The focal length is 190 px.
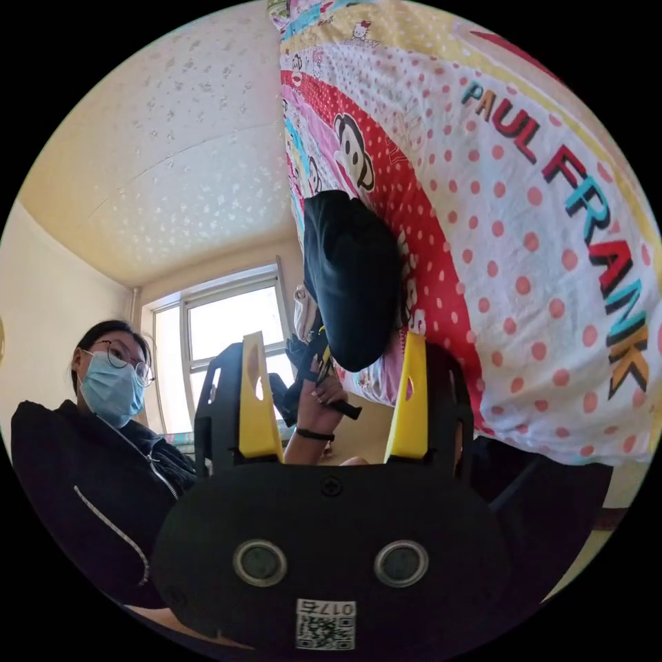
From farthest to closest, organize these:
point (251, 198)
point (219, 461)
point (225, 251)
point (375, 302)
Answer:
point (225, 251) > point (251, 198) > point (375, 302) > point (219, 461)

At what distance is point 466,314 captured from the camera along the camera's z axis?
4.04 inches

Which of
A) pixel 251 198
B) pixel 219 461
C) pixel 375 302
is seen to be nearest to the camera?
pixel 219 461

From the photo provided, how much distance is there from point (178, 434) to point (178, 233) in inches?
77.22

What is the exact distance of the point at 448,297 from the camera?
11.7 cm

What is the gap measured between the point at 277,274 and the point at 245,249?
1.547 ft

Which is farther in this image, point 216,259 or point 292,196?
point 216,259

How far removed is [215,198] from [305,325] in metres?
1.38

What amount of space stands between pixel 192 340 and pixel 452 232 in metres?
2.49

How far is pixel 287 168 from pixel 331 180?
122.4 centimetres

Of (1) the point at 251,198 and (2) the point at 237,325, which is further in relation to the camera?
(2) the point at 237,325

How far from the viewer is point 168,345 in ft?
6.30

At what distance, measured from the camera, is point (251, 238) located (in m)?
1.78

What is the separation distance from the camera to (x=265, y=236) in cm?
182.4

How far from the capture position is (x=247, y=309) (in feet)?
6.70

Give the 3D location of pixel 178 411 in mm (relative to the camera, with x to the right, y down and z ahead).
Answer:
(-1742, 842, 1765)

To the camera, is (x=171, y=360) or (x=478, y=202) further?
(x=171, y=360)

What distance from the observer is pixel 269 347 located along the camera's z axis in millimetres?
1931

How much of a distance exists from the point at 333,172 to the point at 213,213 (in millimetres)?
1595

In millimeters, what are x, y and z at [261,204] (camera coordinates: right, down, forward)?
(-586, -1183, 1404)

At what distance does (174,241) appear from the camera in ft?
4.63

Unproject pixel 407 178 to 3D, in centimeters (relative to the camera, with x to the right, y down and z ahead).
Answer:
(6.8, -13.8, 12.3)

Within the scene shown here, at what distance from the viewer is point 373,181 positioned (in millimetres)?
186
